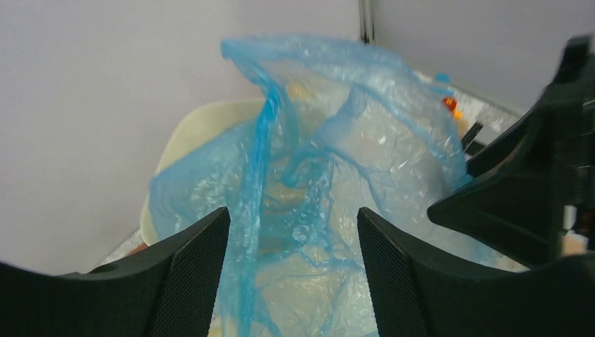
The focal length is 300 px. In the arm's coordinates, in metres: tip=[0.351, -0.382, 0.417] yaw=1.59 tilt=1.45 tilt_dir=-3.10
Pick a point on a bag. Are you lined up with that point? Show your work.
Bag: at (330, 175)
Going straight down, the gripper lands at: (330, 277)
Error right in the image: about 0.009 m
Error up in the image: about 0.084 m
Image right, in the arm's axes = (cos(yaw), sin(yaw)) = (cos(1.59), sin(1.59)) = (-0.019, 1.000)
Image up, in the arm's axes = (-sin(yaw), cos(yaw)) = (-1.000, -0.019)
Move = error right * image right + error up * image up = 0.009 * (-0.019, 1.000) + 0.084 * (-1.000, -0.019) = (-0.084, 0.007) m
Goal = tip + move = (0.351, -0.382) + (-0.084, 0.007) = (0.267, -0.375) m
Length of the move = sqrt((-0.084)^2 + 0.007^2) = 0.084 m
Lined up (within 0.02 m)? 0.084 >= 0.02, so no
